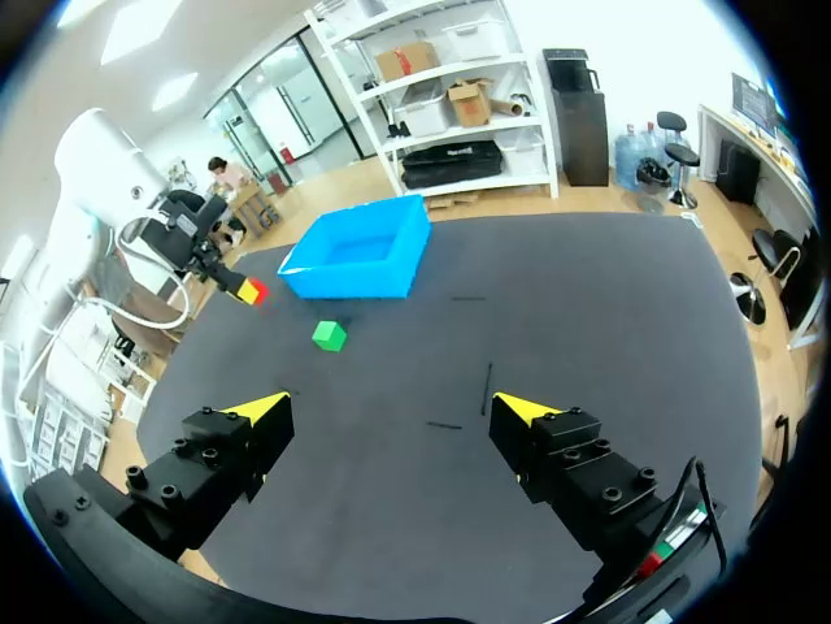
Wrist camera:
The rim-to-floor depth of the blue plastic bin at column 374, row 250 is 0.070 m.
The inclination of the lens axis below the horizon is 47 deg.
